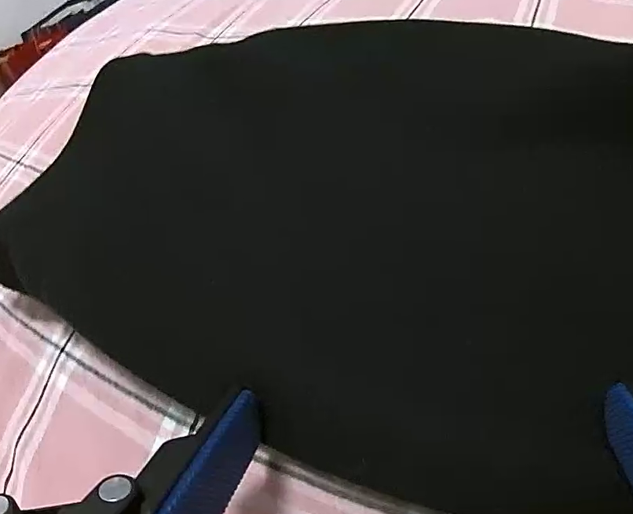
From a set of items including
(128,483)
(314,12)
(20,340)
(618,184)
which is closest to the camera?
(128,483)

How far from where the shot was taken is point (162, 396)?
0.15 meters

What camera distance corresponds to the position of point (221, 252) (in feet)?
0.58

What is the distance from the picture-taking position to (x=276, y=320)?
0.496 ft

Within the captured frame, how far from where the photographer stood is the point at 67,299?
0.597 feet

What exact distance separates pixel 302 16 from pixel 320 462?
309 millimetres

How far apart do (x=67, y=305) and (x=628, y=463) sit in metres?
0.20

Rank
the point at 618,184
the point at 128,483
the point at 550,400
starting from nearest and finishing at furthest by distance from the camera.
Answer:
the point at 128,483 < the point at 550,400 < the point at 618,184

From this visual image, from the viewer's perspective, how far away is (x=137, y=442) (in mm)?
144

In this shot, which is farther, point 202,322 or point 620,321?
point 202,322

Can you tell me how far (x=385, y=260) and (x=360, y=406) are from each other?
0.163 ft

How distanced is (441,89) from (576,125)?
0.06 metres

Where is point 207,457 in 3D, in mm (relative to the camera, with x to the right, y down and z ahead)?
(-24, 40, 93)

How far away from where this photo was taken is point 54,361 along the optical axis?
177 millimetres

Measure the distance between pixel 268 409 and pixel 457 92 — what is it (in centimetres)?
14.6

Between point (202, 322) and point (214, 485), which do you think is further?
point (202, 322)

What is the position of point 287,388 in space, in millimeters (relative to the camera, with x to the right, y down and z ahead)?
(-9, 37, 135)

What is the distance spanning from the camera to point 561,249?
140 millimetres

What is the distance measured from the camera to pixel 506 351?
12.6cm

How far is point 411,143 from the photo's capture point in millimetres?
188

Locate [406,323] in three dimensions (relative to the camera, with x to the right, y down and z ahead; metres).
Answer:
(0.026, 0.019, 0.140)

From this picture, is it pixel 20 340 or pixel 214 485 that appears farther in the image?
pixel 20 340

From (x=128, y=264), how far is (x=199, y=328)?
48 mm
